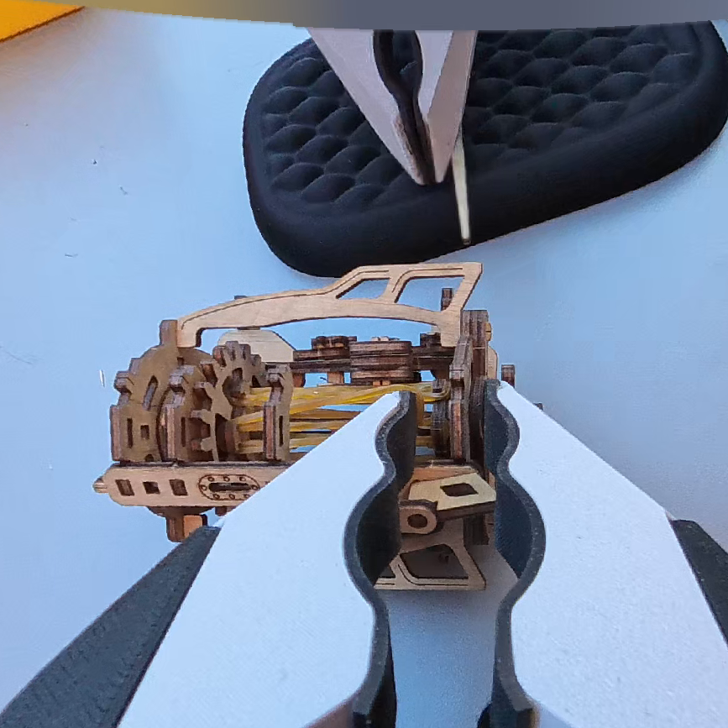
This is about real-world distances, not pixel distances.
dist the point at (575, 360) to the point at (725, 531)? about 2.8 in
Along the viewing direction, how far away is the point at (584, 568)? about 3.2 in
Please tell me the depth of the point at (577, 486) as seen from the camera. about 3.8 in
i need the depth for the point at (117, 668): about 3.0 in
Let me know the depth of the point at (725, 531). about 6.6 in
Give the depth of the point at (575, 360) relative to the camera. about 8.4 in
